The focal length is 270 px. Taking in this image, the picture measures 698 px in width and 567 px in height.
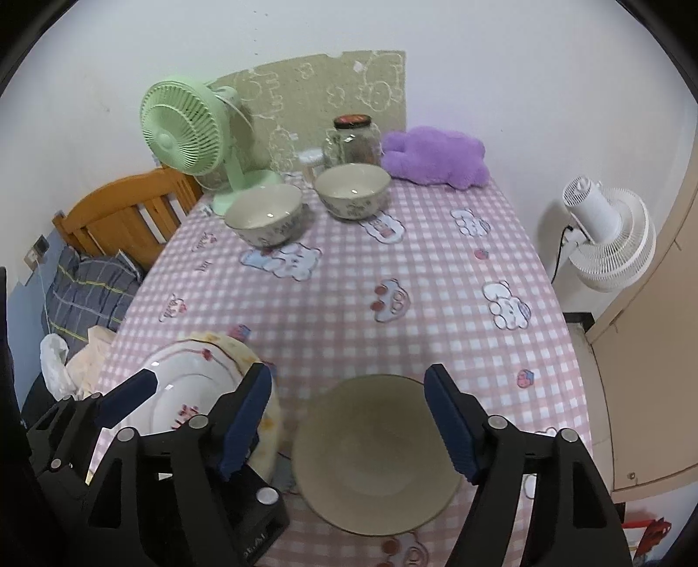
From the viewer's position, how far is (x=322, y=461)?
167 millimetres

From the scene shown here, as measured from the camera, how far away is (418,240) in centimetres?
39.7

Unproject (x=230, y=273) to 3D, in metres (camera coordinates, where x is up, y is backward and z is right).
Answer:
(0.040, -0.393, -0.182)

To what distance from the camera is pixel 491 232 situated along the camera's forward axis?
0.397 metres

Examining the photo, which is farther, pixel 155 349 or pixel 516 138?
pixel 516 138

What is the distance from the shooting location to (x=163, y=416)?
0.230 m

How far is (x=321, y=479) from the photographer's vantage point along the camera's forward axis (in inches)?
6.17

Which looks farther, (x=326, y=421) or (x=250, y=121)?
(x=250, y=121)

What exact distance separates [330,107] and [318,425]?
0.577 m

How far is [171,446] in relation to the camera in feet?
0.194

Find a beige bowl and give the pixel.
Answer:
(374, 453)

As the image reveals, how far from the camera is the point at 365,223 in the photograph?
43.2 cm

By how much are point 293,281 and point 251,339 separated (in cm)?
10.0

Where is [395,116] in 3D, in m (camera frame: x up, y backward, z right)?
(0.391, -0.472, 0.103)

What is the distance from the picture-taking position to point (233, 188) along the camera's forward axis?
51.8 cm

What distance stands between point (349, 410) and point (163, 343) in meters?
0.301

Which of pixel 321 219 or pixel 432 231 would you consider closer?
pixel 432 231

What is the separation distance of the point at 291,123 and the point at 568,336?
25.67 inches
